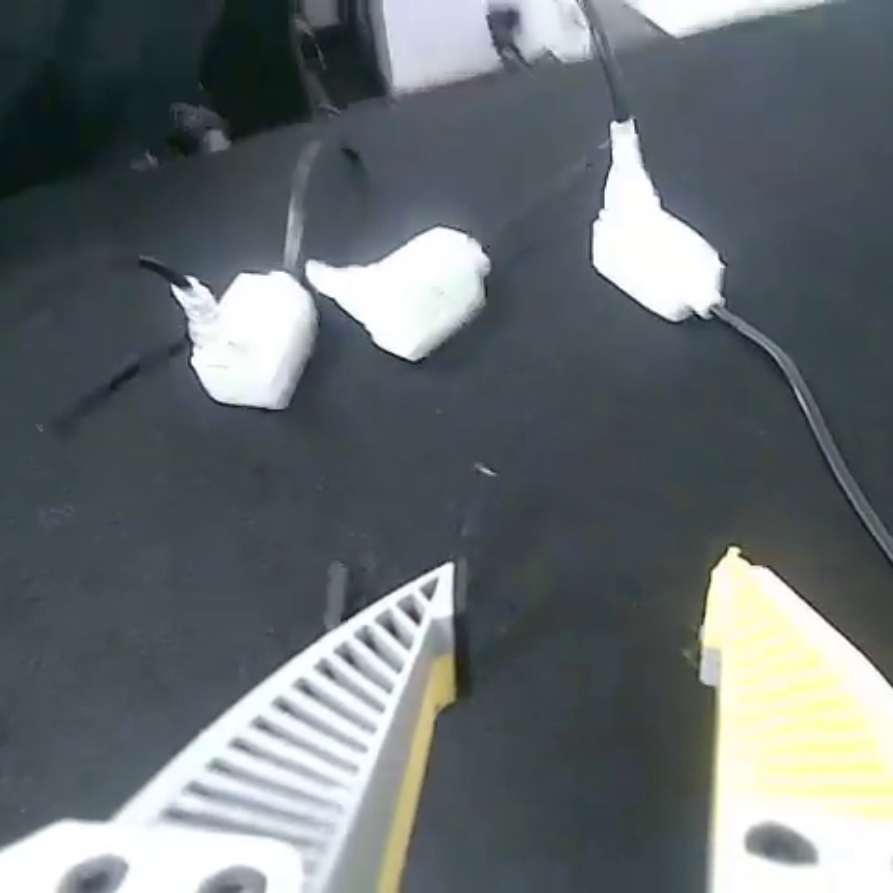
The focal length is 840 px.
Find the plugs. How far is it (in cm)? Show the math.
Location: (252, 339)
Opposite edges: (237, 406), (239, 273)
Size in the image = sqrt((239 - 237)^2 + (406 - 273)^2) = 133 px
Real size ≈ 5.4 cm
Depth = focal length * real size / size in the image = 840 * 5.4 / 133 = 34.1 cm
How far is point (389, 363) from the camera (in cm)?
33.4
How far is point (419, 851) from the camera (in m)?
0.22
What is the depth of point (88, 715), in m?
0.25
